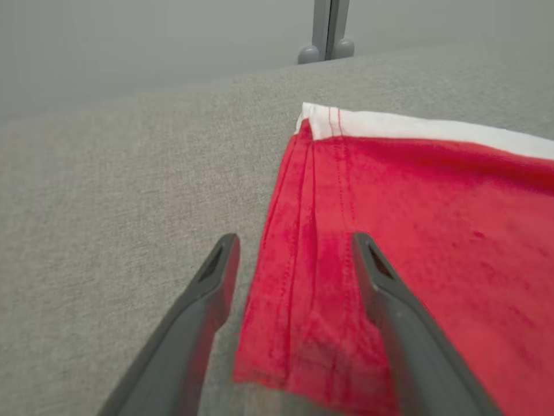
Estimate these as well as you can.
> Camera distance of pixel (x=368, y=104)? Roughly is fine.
20 cm
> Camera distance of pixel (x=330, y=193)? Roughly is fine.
14 cm
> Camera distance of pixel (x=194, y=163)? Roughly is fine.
17 cm
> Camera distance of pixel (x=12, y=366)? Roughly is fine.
11 cm
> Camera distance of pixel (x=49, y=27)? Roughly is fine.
38 cm
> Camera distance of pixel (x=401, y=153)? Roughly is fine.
15 cm
